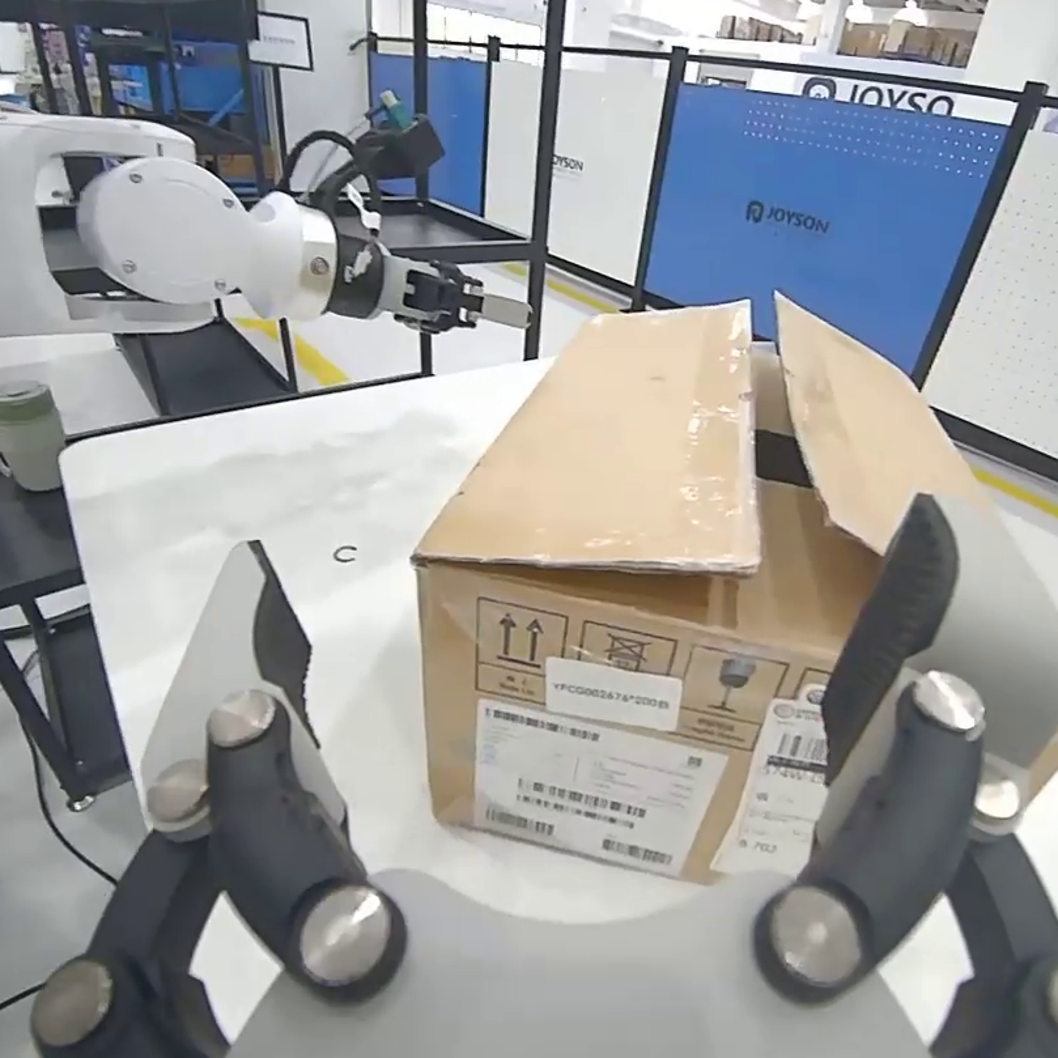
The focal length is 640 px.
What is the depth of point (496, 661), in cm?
23.7
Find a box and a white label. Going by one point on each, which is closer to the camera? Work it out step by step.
Box: pixel (580, 599), depth ≈ 21.5 cm
White label: pixel (561, 781), depth ≈ 26.8 cm
Compare the depths: 21.5 < 26.8
Closer: box
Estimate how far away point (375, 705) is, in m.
0.348
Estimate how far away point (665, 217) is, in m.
3.064
